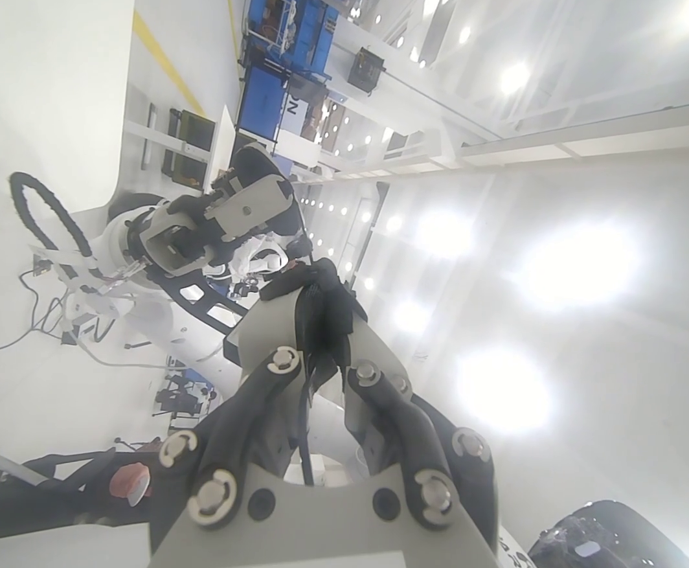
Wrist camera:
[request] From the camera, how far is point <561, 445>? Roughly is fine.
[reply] 3.7 meters.
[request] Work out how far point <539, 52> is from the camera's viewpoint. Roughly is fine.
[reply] 4.5 meters.
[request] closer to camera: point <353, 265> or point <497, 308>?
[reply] Point <497, 308>.
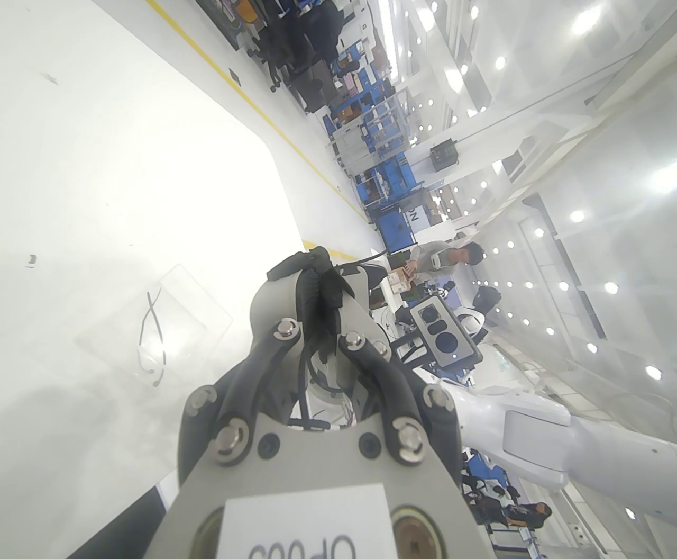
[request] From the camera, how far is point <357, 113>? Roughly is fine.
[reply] 4.9 meters.
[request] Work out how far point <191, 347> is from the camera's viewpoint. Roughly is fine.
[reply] 0.3 meters.
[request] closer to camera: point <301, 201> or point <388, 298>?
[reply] Point <388, 298>.
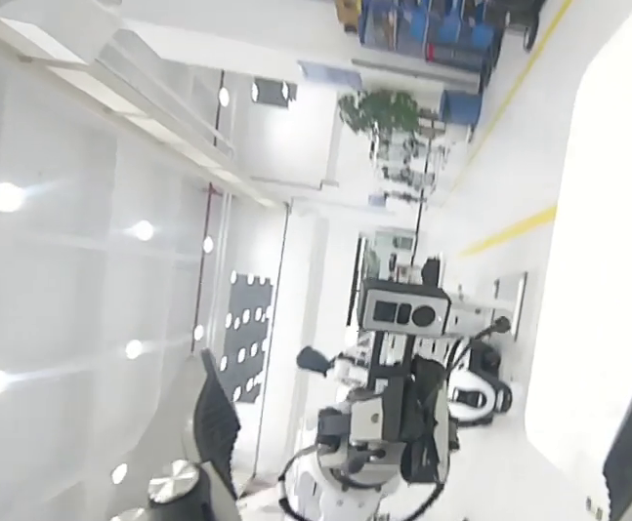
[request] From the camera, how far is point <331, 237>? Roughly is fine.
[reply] 7.4 meters.
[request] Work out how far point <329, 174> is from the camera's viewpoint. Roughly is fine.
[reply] 7.4 meters.
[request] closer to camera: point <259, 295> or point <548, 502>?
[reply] Point <548, 502>.
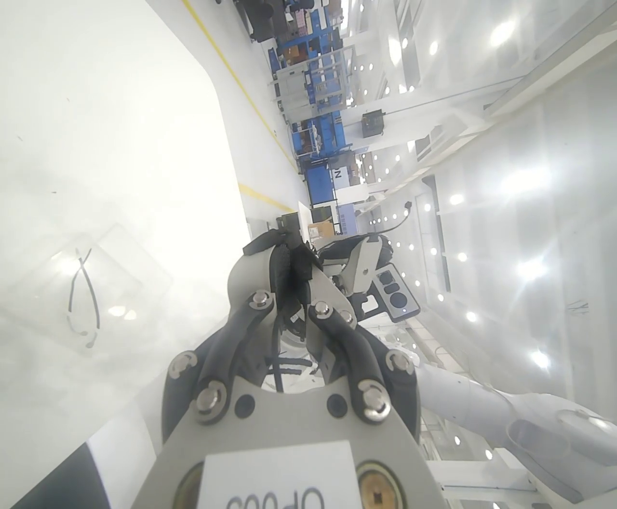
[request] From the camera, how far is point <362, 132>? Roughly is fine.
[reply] 5.2 meters.
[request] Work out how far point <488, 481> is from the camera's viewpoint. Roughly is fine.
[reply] 3.5 meters.
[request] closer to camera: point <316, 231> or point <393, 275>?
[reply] Point <393, 275>.
